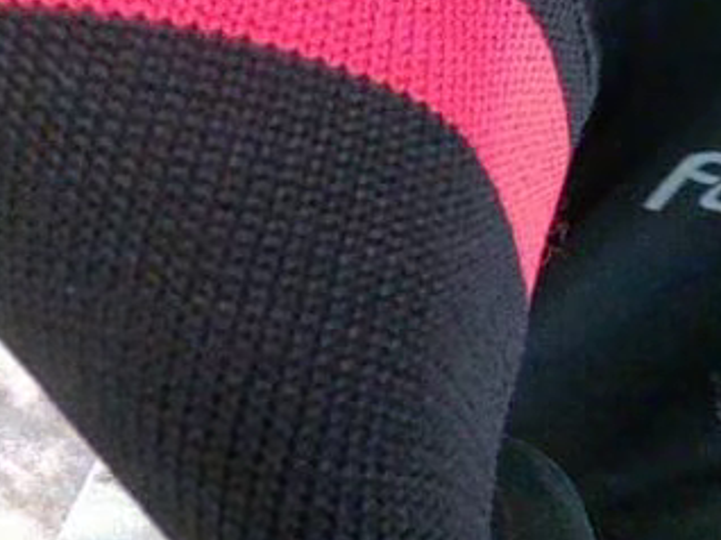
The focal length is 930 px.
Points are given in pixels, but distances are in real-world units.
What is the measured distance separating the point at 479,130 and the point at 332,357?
0.066 ft

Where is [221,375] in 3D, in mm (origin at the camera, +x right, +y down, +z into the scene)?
(-9, 7, 56)

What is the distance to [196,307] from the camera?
0.186 ft

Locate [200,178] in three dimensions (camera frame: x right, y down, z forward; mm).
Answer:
(-10, -6, 58)

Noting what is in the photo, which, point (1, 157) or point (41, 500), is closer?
point (1, 157)

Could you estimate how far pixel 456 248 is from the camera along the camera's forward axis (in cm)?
6.3

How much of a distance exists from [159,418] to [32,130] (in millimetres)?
20

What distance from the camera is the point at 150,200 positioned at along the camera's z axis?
0.189 ft

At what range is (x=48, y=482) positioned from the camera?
780mm

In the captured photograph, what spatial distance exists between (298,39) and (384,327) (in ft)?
0.06

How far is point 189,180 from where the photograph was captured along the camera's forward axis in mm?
58

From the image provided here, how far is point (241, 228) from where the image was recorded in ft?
0.19

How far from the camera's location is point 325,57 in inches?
2.41

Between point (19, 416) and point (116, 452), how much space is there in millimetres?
813

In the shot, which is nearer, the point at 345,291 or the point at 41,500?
the point at 345,291

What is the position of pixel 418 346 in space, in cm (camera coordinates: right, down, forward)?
(0.4, 0.5, 6.0)

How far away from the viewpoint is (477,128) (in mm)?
66

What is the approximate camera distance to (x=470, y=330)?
64 millimetres

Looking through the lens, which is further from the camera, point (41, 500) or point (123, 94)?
point (41, 500)
